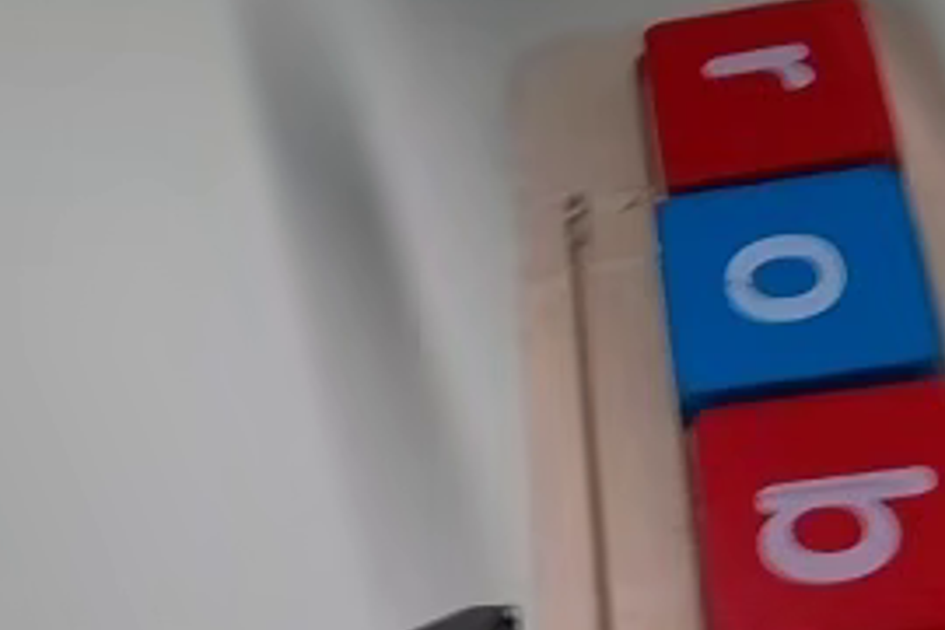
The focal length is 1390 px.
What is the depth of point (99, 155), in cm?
21.1
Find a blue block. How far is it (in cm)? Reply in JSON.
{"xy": [796, 278], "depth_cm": 16.6}
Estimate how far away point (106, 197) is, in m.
0.207
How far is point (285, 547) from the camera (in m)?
0.173
